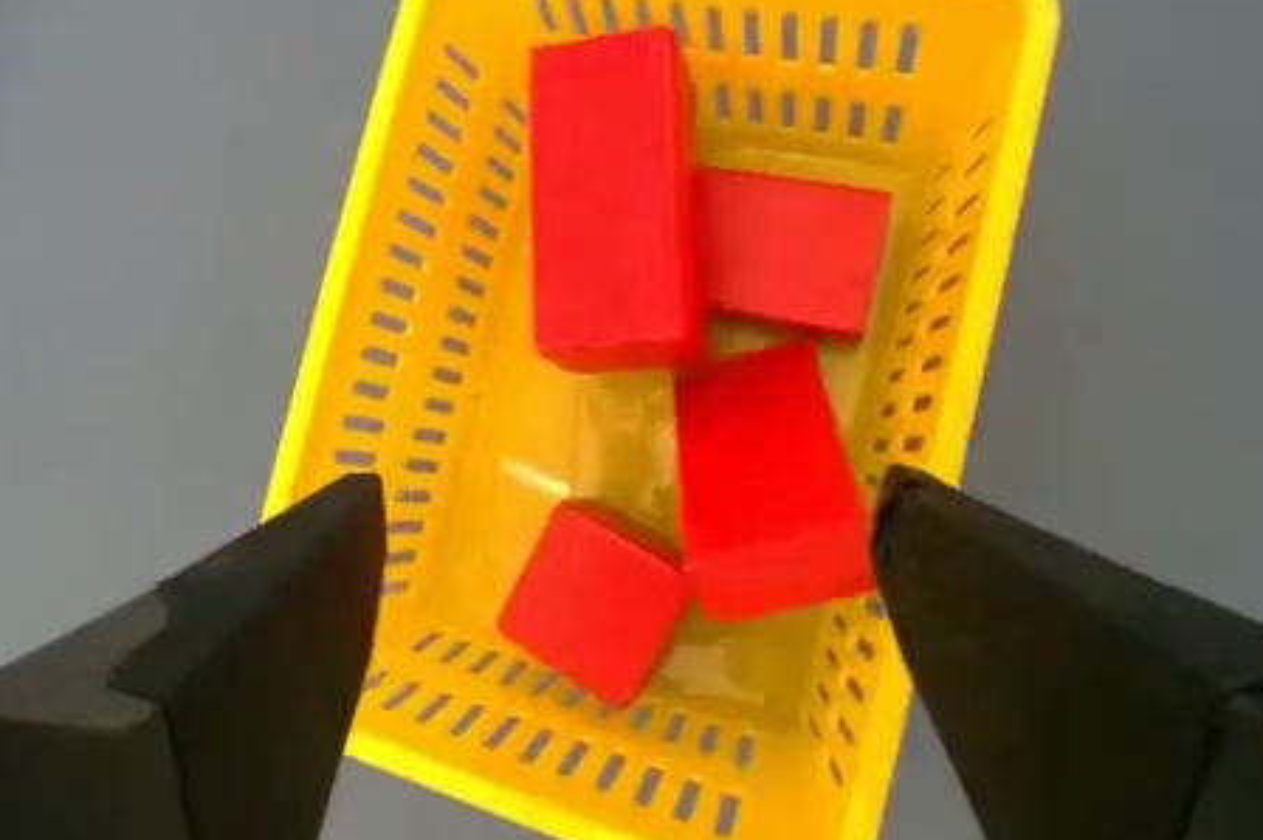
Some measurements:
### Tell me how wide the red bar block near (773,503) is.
3.1 cm

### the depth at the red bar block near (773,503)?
16.7 cm

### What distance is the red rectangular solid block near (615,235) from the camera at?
17.1 cm

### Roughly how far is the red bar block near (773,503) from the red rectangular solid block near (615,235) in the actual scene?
5.7 cm

